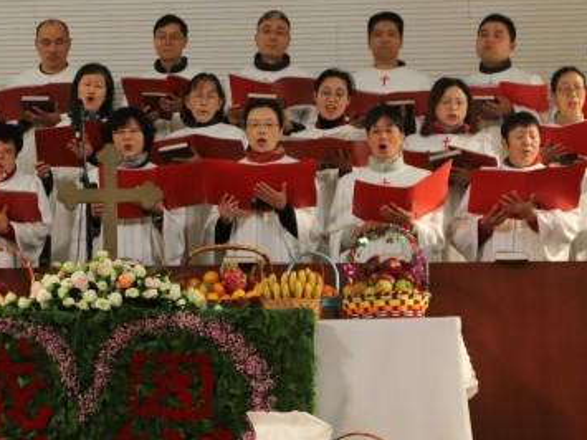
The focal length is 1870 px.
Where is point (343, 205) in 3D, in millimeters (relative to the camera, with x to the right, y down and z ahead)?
(245, -70, 9298)

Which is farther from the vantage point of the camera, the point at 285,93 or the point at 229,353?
the point at 285,93

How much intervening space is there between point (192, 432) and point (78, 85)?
3.39 m

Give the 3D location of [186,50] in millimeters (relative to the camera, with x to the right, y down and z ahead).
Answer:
(-708, -1119, 12317)

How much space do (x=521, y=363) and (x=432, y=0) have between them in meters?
4.99

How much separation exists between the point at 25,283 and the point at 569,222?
8.70 feet

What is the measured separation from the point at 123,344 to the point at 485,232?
2714 mm

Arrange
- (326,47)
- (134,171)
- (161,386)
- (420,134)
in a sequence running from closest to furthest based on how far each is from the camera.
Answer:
(161,386) → (134,171) → (420,134) → (326,47)

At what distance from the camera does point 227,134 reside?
374 inches

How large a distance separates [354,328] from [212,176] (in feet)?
5.52

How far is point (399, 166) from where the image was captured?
9.39 meters

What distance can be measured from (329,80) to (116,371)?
3.35 metres

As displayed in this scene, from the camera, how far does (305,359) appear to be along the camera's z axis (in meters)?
6.80

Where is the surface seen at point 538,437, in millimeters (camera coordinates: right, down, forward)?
(1002, 893, 7784)

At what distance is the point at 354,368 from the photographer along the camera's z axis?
7.07 m

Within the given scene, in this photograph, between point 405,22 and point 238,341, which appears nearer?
point 238,341

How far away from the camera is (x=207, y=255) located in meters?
9.08

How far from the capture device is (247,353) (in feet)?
22.1

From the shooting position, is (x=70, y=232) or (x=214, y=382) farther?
(x=70, y=232)

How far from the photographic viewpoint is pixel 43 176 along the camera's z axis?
9502 millimetres

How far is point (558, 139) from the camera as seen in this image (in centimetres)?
925

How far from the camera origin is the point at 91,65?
9.78 metres

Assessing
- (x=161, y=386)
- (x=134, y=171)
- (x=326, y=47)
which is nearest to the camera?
(x=161, y=386)
